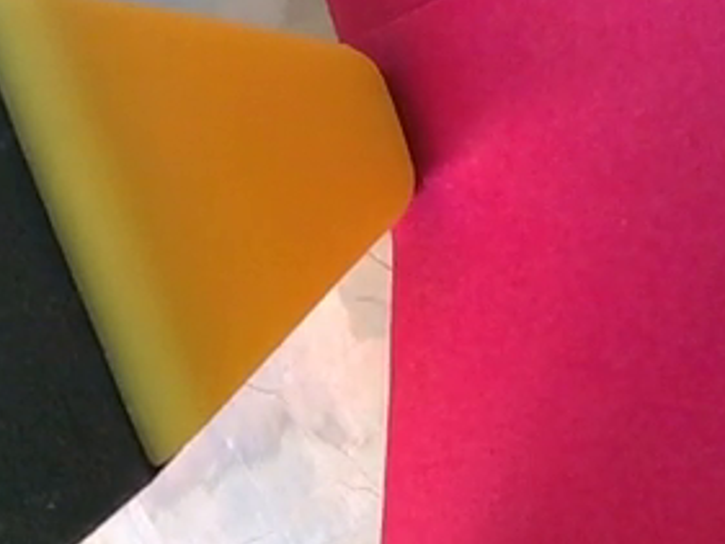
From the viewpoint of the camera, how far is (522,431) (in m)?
0.098

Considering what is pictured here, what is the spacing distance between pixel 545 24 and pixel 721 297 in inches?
1.03

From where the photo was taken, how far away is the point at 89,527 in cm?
7.4

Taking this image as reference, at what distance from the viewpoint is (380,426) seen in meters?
0.121

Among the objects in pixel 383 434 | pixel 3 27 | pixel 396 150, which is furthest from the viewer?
pixel 383 434

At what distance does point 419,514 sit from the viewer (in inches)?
4.51

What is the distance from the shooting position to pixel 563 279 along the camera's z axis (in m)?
0.090

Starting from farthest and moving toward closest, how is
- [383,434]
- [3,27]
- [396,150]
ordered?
[383,434]
[396,150]
[3,27]

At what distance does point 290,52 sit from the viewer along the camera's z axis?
87 millimetres

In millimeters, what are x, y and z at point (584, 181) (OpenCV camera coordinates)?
(19, -7, 85)

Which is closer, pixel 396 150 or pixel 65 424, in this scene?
pixel 65 424

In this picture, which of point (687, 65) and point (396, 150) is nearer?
point (687, 65)

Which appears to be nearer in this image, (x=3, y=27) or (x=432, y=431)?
(x=3, y=27)

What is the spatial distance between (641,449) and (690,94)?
0.102 feet

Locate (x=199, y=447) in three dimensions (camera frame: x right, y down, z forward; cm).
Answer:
(-2.6, 2.8, 16.3)

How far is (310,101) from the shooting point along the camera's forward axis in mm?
88

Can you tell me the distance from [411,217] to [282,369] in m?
0.040

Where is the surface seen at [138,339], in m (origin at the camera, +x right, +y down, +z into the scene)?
(-0.016, 0.005, 0.073)

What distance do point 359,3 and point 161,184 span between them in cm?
3.4

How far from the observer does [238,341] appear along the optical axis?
79mm

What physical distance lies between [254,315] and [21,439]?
0.064 feet

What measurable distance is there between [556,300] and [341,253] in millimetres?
20

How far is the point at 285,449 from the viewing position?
14.1 cm
